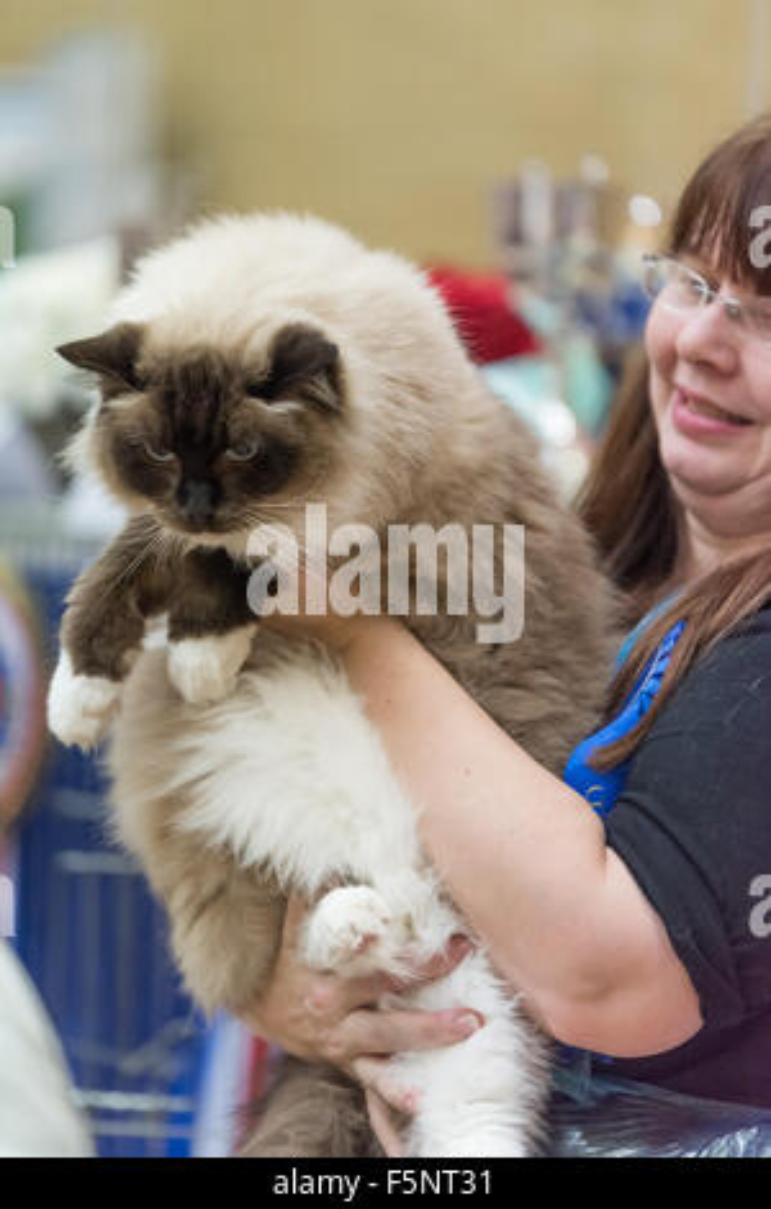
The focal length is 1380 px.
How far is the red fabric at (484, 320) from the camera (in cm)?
263.3
